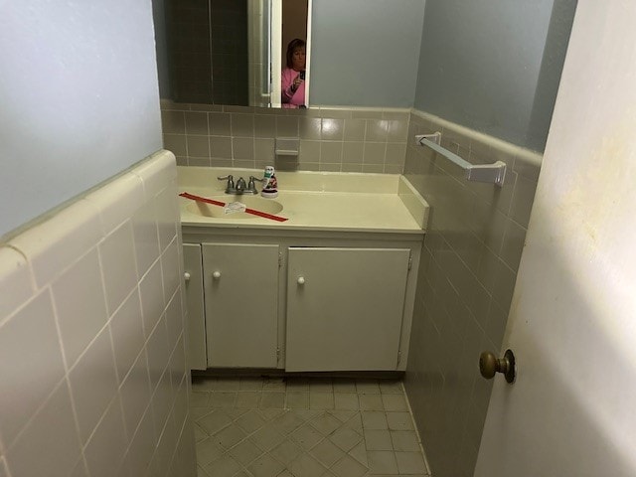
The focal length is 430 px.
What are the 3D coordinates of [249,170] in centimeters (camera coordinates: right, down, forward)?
(-31, -31, 195)

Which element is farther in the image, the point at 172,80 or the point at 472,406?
the point at 172,80

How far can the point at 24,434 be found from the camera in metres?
0.39

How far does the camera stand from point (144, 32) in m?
0.69

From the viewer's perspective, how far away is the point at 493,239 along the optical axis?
1044mm

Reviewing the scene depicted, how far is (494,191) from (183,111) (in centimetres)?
137

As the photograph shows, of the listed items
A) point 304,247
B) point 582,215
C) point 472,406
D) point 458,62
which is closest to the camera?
point 582,215

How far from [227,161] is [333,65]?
2.05 feet

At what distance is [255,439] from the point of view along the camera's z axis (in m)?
1.59

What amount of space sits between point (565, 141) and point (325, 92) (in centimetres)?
140

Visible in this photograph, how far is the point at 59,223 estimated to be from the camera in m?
0.44

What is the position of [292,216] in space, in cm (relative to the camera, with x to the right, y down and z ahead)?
(-10, -9, 165)

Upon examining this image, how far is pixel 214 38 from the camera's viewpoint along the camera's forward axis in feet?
5.75

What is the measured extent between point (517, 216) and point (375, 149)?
1.05 m

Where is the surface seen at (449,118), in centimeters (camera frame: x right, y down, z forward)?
(43, -39, 141)

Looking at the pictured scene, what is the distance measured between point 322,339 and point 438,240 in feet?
2.10

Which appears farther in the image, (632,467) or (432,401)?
(432,401)

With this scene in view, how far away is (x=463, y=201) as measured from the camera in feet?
4.09

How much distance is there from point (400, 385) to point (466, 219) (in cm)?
97

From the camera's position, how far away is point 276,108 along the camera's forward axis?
1863mm

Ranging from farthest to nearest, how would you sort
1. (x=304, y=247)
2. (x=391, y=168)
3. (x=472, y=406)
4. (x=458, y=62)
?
(x=391, y=168)
(x=304, y=247)
(x=458, y=62)
(x=472, y=406)

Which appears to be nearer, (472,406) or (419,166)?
(472,406)

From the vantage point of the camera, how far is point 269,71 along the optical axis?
5.77 ft
